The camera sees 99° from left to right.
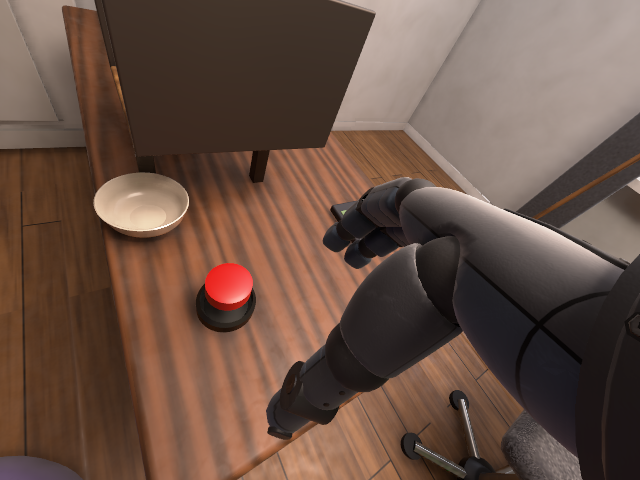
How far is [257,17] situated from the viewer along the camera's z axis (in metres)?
0.326

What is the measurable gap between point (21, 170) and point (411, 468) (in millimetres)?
2227

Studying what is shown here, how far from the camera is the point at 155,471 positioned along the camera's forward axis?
0.341m

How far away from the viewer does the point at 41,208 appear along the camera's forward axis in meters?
1.251

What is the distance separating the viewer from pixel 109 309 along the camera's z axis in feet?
3.588

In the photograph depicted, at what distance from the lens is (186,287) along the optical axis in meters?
0.491

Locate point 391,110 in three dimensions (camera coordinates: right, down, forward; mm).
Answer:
(720, -1305, 2750)

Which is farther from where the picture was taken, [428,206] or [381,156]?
[381,156]

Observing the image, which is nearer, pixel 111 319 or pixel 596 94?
pixel 111 319

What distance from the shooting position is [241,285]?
43.1cm

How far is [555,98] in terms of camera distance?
1.984 m

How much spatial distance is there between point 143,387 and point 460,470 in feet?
4.210

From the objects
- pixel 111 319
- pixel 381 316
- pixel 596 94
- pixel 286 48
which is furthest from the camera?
pixel 596 94

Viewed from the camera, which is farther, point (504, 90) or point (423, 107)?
point (423, 107)

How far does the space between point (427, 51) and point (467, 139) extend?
84.7cm

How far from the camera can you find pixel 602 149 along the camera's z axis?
1.639m

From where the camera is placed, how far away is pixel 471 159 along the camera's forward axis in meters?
2.556

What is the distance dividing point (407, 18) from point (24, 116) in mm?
2426

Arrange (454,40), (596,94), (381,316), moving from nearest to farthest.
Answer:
1. (381,316)
2. (596,94)
3. (454,40)

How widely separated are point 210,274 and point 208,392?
175mm

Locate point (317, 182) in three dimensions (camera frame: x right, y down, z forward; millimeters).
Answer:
(-7, -167, 794)

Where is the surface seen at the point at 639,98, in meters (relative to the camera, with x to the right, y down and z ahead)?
(1.956, -0.866, 1.671)

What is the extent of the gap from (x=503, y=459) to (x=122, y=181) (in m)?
1.780
